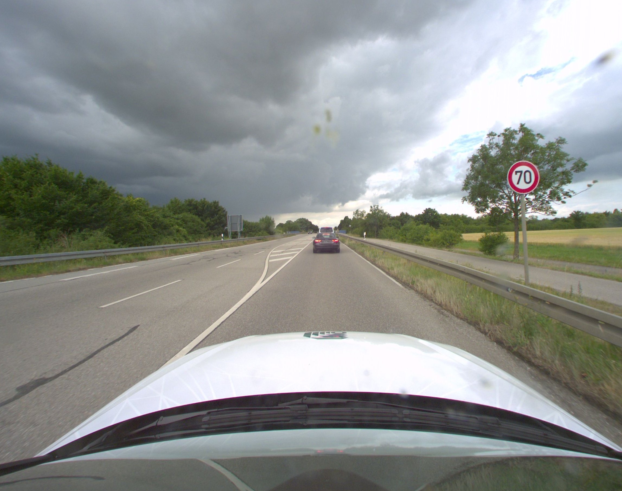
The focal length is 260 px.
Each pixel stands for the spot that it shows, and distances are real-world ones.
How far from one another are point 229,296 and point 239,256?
10.5 meters

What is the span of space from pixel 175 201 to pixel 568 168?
48.4 metres

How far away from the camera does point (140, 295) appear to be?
21.6 ft

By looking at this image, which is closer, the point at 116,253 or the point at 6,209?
the point at 116,253

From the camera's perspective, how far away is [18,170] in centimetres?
1808

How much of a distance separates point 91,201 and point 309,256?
16.4m

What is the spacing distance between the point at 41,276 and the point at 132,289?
561 cm

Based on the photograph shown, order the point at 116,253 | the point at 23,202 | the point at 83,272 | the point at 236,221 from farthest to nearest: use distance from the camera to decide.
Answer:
the point at 236,221
the point at 23,202
the point at 116,253
the point at 83,272

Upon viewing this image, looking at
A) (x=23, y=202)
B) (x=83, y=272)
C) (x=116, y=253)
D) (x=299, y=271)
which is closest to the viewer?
(x=299, y=271)

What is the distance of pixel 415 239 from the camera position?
2778 cm

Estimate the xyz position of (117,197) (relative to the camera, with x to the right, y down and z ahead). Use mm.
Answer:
(-14933, -3725, 20846)

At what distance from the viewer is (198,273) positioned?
9.94 m

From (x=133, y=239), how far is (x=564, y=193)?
27988mm

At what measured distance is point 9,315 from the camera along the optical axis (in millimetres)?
5238

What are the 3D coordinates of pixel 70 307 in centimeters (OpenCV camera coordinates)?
(-496, 126, 574)

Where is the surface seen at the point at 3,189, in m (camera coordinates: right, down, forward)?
(-19.81, -3.64, 17.68)

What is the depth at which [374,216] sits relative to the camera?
47670mm

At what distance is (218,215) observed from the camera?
48106mm

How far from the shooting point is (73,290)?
290 inches

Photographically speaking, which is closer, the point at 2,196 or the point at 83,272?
the point at 83,272

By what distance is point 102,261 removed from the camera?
12.8 metres

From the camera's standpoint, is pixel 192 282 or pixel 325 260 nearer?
pixel 192 282

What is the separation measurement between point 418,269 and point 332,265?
4.31 meters
